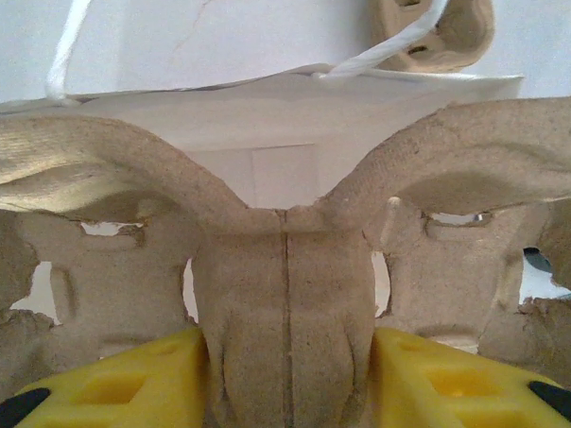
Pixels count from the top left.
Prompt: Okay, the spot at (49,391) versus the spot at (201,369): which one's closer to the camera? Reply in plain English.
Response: Looks like the spot at (49,391).

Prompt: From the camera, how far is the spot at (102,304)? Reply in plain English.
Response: Somewhere near 9.2 cm.

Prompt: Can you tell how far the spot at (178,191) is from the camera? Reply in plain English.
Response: I'd estimate 6.8 cm.

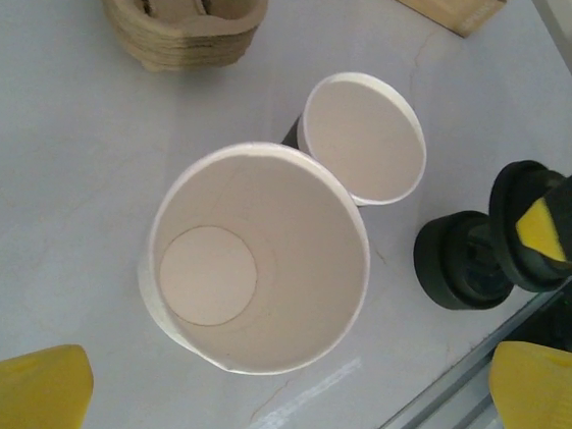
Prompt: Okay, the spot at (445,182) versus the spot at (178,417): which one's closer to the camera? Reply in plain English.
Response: Looks like the spot at (178,417).

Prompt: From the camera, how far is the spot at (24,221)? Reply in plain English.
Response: Somewhere near 25.8 cm.

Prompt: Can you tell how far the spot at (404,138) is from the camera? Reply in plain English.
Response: I'd estimate 26.1 cm.

